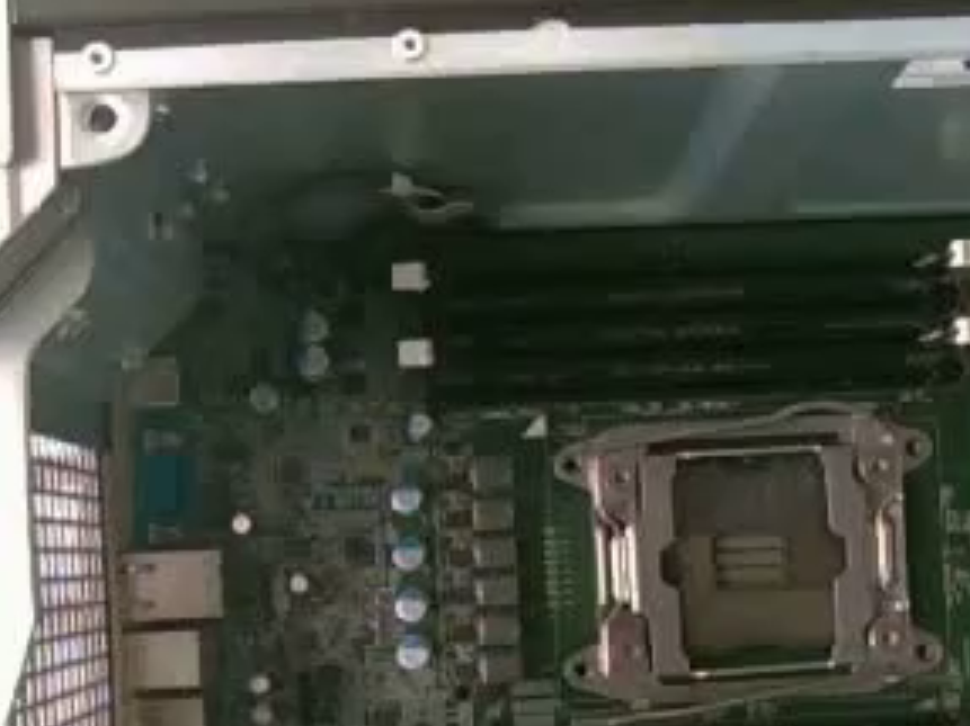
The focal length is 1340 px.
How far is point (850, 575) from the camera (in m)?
0.356
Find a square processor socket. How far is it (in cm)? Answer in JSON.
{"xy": [748, 535], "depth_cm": 35.9}
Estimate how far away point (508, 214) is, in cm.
35.1
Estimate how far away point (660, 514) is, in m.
0.354
